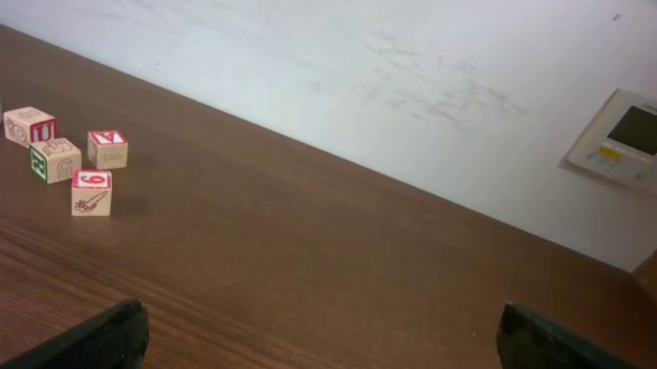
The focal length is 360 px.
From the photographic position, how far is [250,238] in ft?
1.226

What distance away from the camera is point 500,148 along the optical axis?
586 mm

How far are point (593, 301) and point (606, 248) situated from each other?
0.177m

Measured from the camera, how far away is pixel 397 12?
51.8 centimetres

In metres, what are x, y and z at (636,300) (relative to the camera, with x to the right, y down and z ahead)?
(0.480, 0.181, 0.569)

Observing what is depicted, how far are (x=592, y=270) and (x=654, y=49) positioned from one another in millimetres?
345

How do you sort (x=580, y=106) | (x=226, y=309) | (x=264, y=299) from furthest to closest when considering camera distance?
(x=580, y=106)
(x=264, y=299)
(x=226, y=309)

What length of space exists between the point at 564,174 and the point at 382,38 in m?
0.367

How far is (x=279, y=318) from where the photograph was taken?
0.302 meters

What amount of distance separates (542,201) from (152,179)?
59.9cm

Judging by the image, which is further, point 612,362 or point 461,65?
point 461,65

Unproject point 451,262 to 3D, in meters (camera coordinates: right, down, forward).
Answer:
(0.159, 0.101, 0.472)

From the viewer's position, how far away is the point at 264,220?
0.406 m

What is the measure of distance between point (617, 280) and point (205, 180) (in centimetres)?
67.6

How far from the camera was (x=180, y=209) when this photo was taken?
1.221ft

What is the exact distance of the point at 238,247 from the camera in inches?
14.02

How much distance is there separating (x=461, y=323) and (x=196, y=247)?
279mm

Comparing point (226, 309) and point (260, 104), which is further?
point (260, 104)

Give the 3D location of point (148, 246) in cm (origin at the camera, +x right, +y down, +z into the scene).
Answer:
(-15.9, 5.5, 31.5)

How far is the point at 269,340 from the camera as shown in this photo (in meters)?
0.281

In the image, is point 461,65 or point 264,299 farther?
point 461,65

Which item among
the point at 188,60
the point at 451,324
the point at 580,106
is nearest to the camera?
the point at 451,324

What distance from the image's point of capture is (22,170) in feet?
1.110
